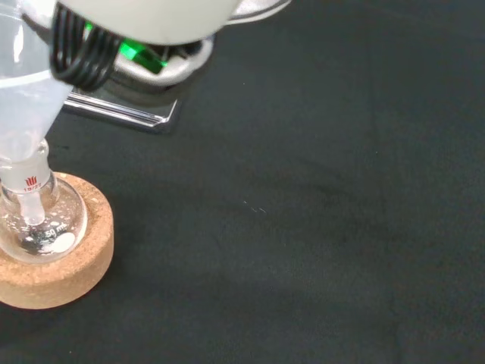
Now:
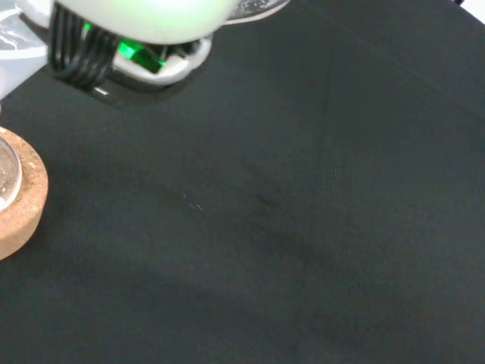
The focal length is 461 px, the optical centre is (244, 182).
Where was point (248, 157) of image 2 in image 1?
[301, 152]
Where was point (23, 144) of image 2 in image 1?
[84, 183]
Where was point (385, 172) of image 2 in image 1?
[453, 135]
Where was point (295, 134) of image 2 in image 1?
[346, 120]
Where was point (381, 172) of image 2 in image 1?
[449, 136]
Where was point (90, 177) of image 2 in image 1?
[152, 203]
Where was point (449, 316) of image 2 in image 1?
out of view
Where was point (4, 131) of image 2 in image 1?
[65, 176]
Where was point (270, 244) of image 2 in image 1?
[343, 232]
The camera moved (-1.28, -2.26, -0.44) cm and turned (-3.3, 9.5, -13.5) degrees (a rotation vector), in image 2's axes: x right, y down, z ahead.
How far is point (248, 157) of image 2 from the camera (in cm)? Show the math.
Same point in image 1: (301, 152)
Lens distortion: small
With the camera's turn undone = (301, 152) rotated by (3.3, -9.5, 13.5) degrees = (234, 131)
Parallax in y = 131 − 157 = -26 px
Pixels from centre = 131 − 182 = -51 px
Depth = (focal length × move down − pixels from centre × move ahead) / parallax = (461 × (-2.26) − (-51) × (-0.44)) / (-26) = (-1041.86 − 22.44) / (-26) = -1064.3 / (-26) = 40.9 cm
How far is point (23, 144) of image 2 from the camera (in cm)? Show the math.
Same point in image 1: (84, 183)
Lens distortion: small
With the camera's turn undone = (84, 183) rotated by (3.3, -9.5, 13.5) degrees = (0, 106)
Parallax in y = 106 − 144 = -38 px
Pixels from centre = 106 − 182 = -76 px
Depth = (focal length × move down − pixels from centre × move ahead) / parallax = (461 × (-2.26) − (-76) × (-0.44)) / (-38) = (-1041.86 − 33.44) / (-38) = -1075.3 / (-38) = 28.3 cm
